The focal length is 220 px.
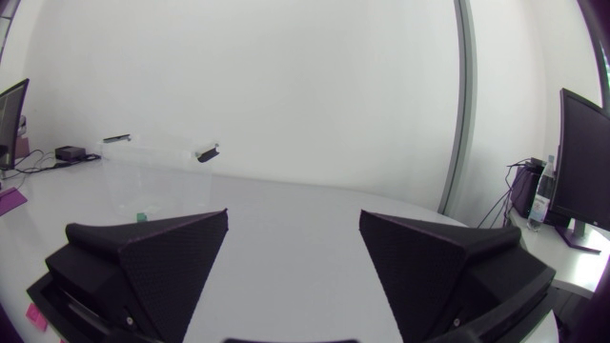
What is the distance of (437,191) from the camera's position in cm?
84.2

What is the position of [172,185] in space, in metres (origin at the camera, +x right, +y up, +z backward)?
(-0.235, -0.047, -0.364)

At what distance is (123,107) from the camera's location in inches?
29.20

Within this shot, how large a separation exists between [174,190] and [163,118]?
0.553m

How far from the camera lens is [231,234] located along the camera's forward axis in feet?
1.384

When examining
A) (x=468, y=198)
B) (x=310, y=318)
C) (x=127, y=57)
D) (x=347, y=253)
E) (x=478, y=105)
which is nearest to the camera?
(x=310, y=318)

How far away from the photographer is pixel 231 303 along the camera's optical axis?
0.798 ft

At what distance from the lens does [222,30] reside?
2.273 ft

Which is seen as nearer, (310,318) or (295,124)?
(310,318)

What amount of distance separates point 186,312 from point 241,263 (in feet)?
1.014

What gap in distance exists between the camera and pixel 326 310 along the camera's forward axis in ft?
0.821

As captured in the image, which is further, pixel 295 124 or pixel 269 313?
pixel 295 124

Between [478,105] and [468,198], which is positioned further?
[468,198]

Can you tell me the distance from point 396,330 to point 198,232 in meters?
0.297

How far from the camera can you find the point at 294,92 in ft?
2.473

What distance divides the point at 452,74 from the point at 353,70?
490 millimetres

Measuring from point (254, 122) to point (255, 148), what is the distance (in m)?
0.096

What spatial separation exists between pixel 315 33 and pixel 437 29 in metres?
0.580

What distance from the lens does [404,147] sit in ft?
2.622

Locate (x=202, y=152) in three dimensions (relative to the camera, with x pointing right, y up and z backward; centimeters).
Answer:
(-18.2, 1.5, -39.3)

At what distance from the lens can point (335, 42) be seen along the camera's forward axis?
0.713 m

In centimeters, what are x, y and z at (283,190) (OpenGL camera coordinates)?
(-4.3, -9.9, -72.5)

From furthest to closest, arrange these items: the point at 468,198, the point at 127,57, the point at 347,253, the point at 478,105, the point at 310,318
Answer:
1. the point at 468,198
2. the point at 478,105
3. the point at 127,57
4. the point at 347,253
5. the point at 310,318
